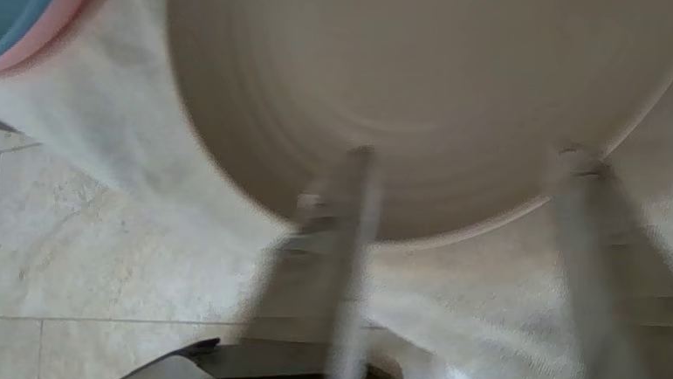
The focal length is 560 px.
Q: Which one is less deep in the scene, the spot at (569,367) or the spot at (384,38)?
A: The spot at (569,367)
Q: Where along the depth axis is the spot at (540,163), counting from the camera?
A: 6.3 inches
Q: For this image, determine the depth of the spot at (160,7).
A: 10.0 inches
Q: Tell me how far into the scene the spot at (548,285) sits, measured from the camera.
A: 6.2 inches
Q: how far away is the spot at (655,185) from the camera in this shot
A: 5.5 inches
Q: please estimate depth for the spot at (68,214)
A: 45.5 inches
